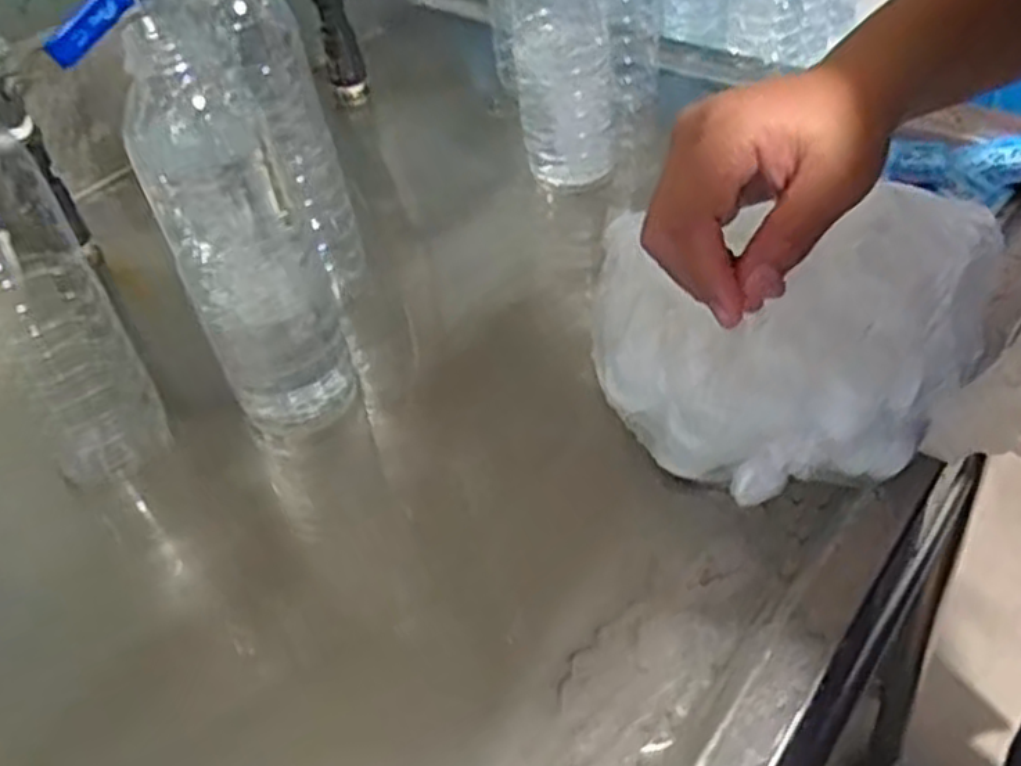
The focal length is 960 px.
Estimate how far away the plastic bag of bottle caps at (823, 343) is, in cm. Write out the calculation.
Opposite edges: (591, 343), (983, 343)
True span ≈ 18.9 cm
Apparent span = 983 - 591 = 392 px
Depth = focal length · true span / apparent span = 960 · 18.9 / 392 = 46.3 cm
